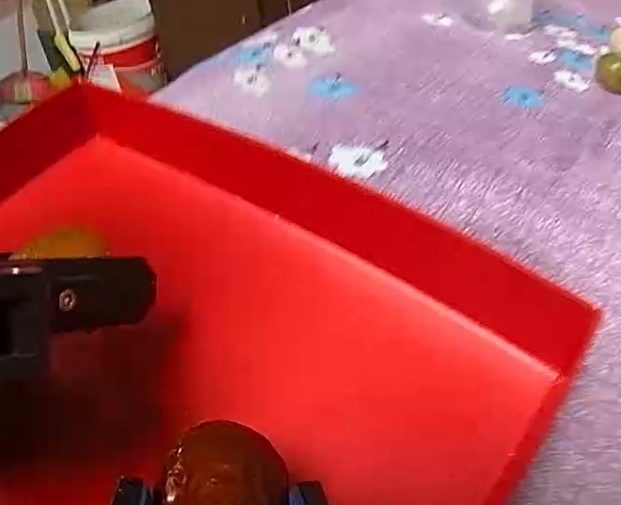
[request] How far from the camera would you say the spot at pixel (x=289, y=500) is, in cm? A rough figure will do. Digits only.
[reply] 11
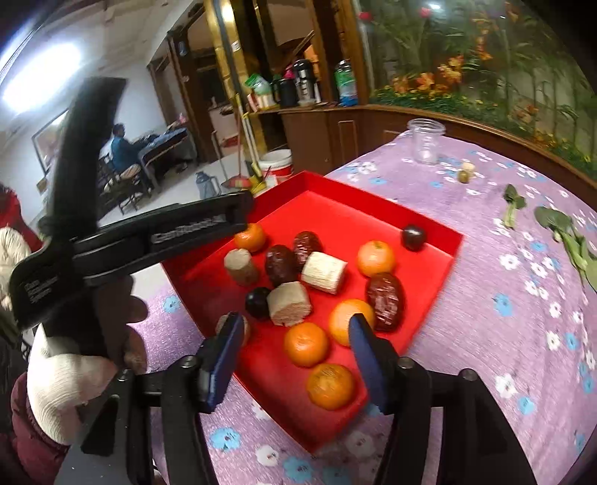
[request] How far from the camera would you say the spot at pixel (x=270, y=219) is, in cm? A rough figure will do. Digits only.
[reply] 30
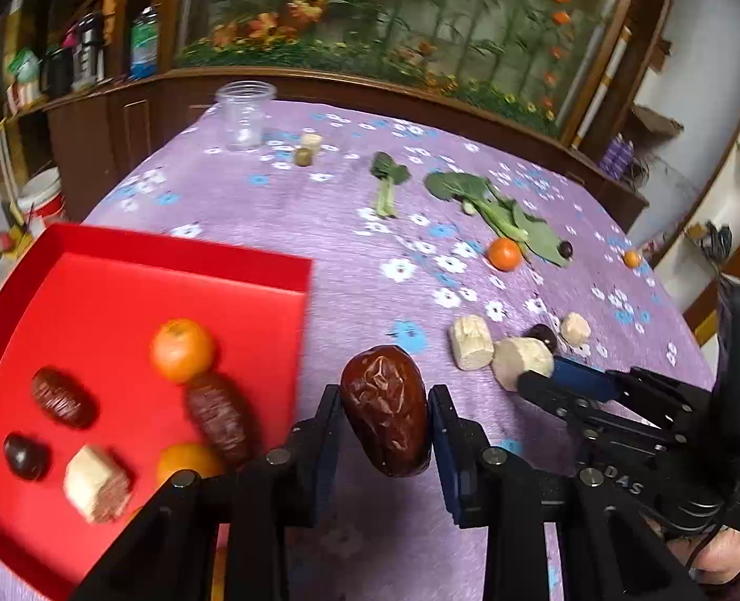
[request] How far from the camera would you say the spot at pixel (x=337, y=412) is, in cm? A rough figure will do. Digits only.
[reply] 10
